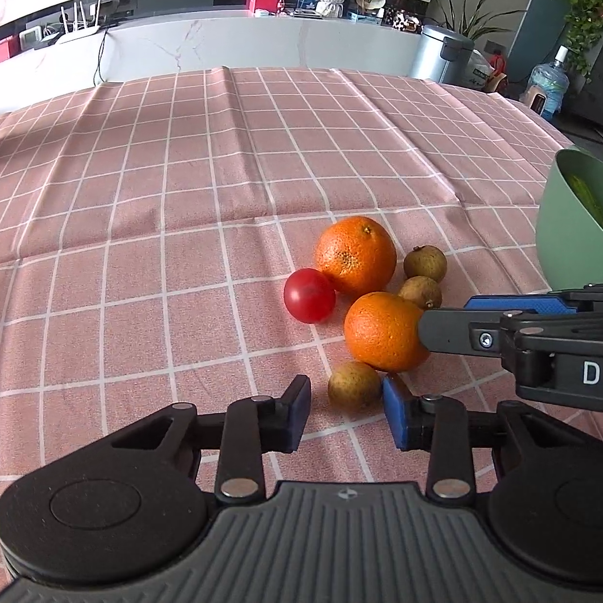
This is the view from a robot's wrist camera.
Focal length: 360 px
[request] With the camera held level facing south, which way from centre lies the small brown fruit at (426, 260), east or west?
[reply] west
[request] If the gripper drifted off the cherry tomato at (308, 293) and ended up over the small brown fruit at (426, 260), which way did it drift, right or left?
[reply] right
